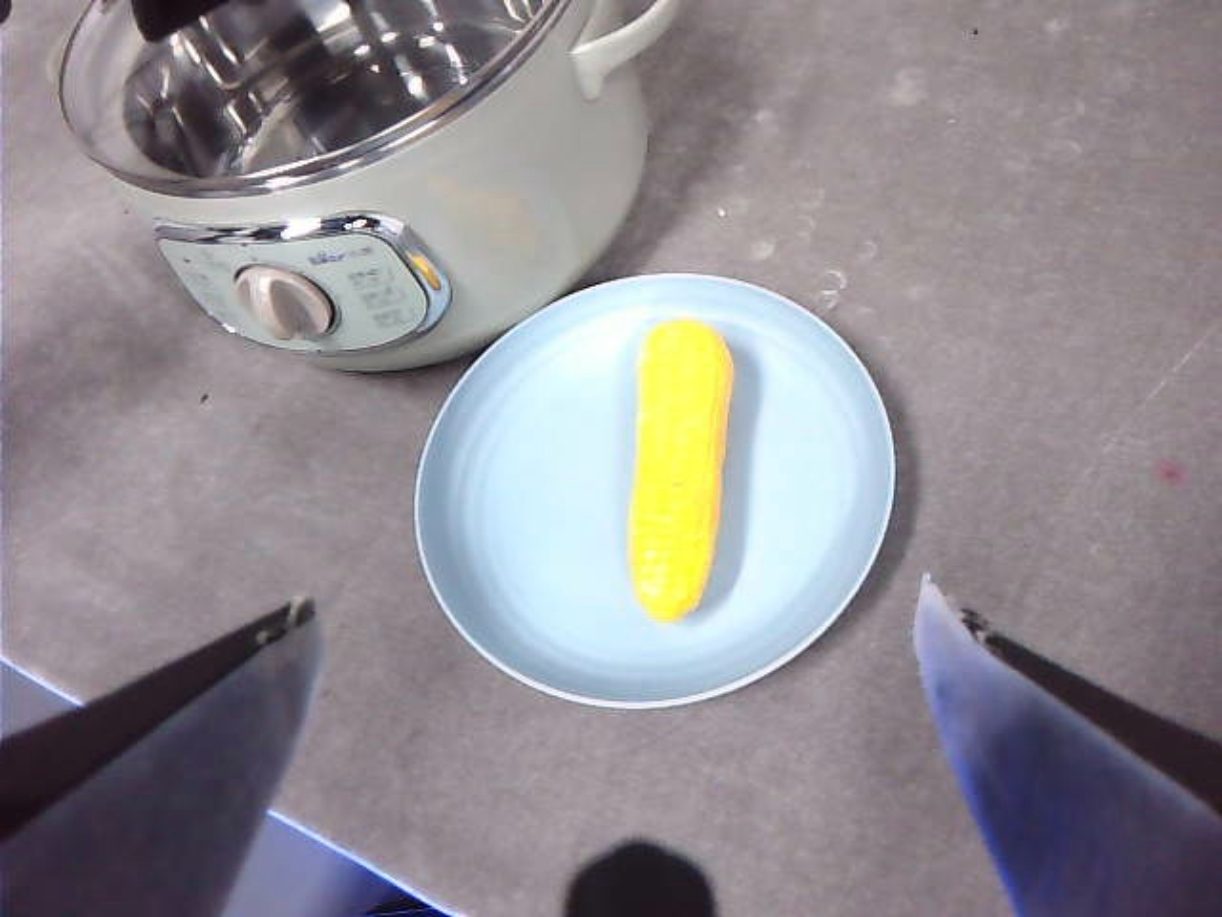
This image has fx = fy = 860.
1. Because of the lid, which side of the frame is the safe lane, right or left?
right
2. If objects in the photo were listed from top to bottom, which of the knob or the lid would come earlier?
the lid
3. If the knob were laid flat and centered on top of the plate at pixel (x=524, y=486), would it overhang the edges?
no
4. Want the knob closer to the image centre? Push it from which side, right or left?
left
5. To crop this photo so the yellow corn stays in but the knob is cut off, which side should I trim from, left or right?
left
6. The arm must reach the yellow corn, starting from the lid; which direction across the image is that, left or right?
right
